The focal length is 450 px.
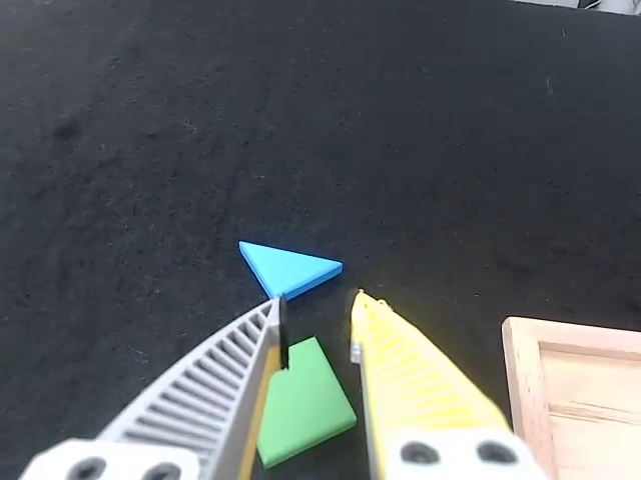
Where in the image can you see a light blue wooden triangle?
(290, 267)

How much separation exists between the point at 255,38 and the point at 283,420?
21.9cm

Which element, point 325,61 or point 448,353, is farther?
point 325,61

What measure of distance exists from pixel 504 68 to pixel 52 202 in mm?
243

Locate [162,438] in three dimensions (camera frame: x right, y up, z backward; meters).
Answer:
(-0.025, -0.035, -0.079)

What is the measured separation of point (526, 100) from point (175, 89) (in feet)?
0.611

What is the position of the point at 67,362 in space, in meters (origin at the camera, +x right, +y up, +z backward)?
(-0.082, -0.044, -0.155)

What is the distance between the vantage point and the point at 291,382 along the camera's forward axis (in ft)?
0.480

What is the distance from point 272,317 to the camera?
0.379ft

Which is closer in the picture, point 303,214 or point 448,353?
point 448,353

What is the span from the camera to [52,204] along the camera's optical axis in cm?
19.4

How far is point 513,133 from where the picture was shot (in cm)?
22.9

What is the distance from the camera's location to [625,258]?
188 mm

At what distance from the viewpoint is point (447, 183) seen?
0.208 meters

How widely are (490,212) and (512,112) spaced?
0.071 meters

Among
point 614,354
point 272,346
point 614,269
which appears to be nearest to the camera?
point 272,346

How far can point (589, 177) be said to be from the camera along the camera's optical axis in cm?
21.4

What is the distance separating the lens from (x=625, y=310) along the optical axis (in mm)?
174
